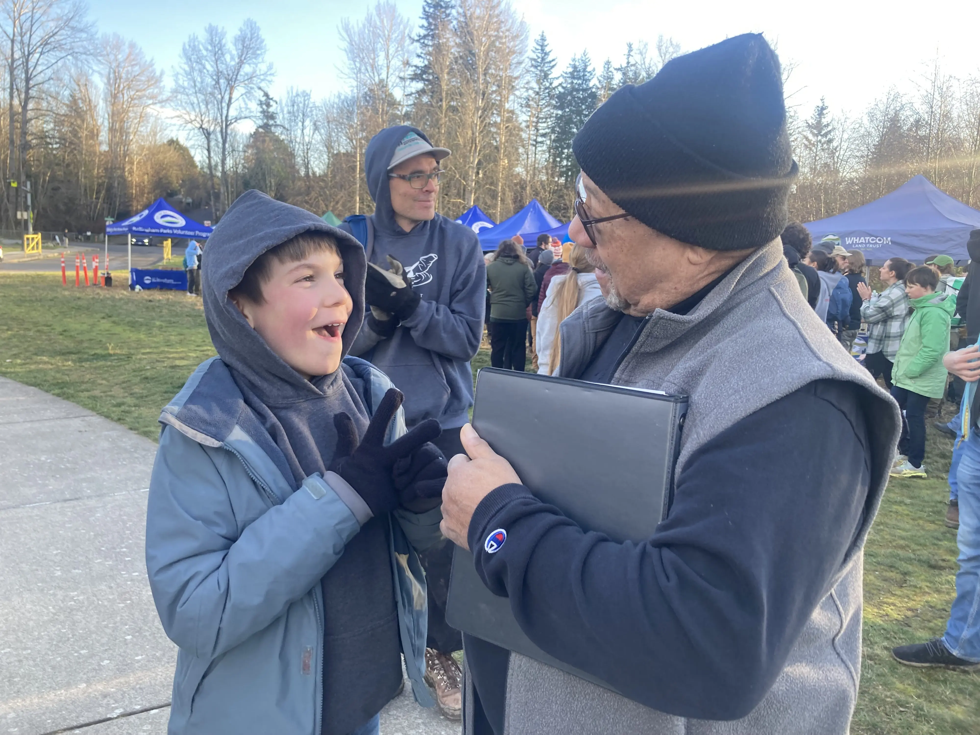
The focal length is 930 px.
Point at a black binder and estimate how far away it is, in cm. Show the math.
Position in the image: (569, 473)
Opposite edges: (478, 635), (619, 388)
Size in pixels = √((619 − 478)² + (635 − 388)²) = 284 px
Actual size ≈ 29.5 cm
Distance = focal length × actual size / size in pixels = 930 × 29.5 / 284 = 96.6 cm
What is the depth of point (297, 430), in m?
1.316
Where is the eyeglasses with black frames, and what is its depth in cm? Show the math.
Position in the image: (585, 215)
Opposite edges: (575, 179), (595, 243)
Size in pixels = √((595 − 575)² + (243 − 179)²) = 67 px
Actual size ≈ 7.9 cm
Distance = focal length × actual size / size in pixels = 930 × 7.9 / 67 = 109.7 cm
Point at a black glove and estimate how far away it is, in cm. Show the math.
Position in the image: (375, 455)
Opposite edges: (358, 494), (403, 396)
Size in pixels = √((403 − 358)² + (494 − 396)²) = 108 px
Actual size ≈ 14.2 cm
Distance = focal length × actual size / size in pixels = 930 × 14.2 / 108 = 122.3 cm
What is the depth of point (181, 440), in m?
1.191
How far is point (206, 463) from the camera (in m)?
1.190
